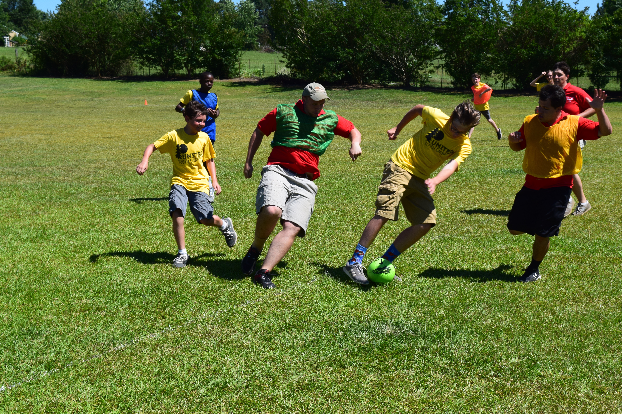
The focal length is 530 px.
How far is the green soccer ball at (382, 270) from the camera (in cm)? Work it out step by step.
Endpoints: (367, 270), (395, 270)
Real span ≈ 26.2 cm
Span in pixels = 395 − 367 = 28 px
Distance from the camera = focal length × real span ÷ span in pixels = 530 × 26.2 ÷ 28 = 495.9 cm
